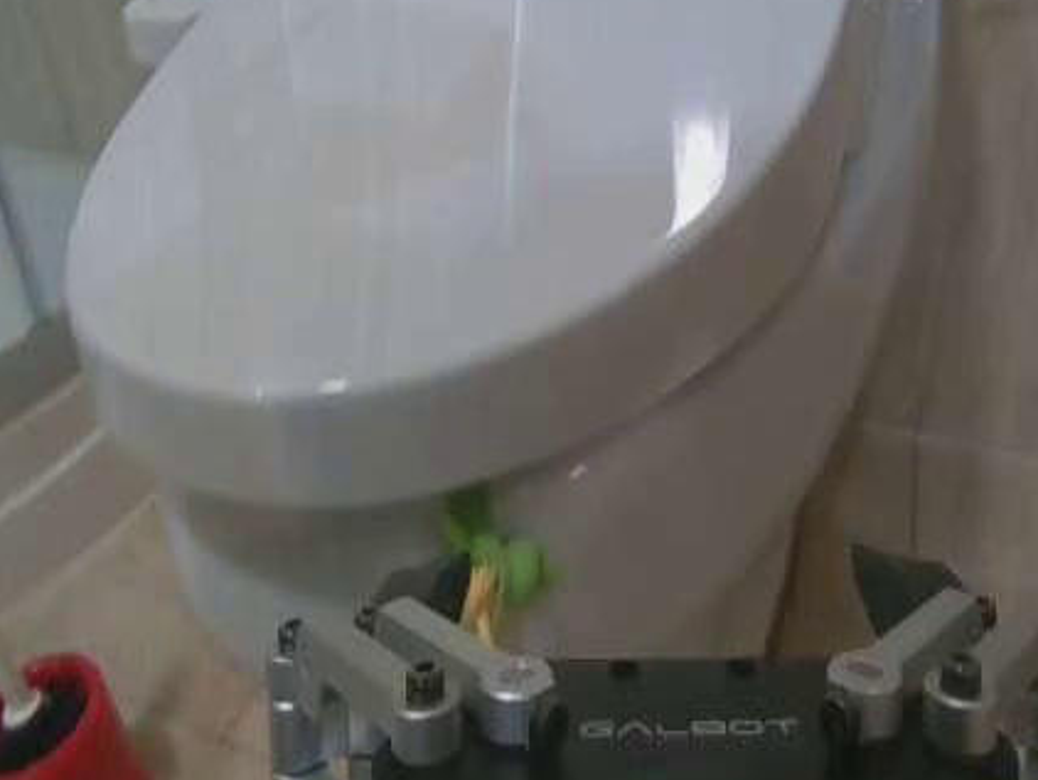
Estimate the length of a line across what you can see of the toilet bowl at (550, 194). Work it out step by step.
Real span ≈ 52.1 cm
Edges: (81, 200), (915, 190)
Span in pixels = √((915 − 81)² + (200 − 190)²) = 834 px
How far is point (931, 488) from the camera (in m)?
0.927
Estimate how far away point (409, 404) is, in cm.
27.1
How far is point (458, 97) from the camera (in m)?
0.392
